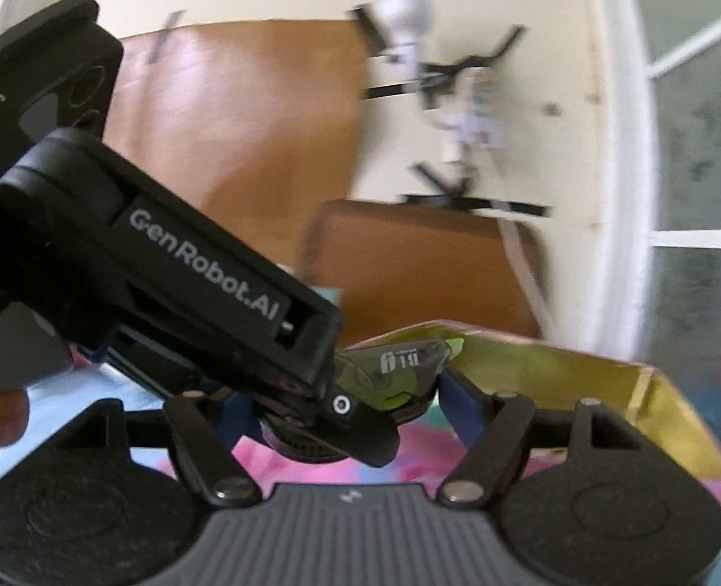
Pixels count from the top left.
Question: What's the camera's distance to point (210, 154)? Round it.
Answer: 57 cm.

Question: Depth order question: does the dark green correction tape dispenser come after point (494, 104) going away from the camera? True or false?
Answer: False.

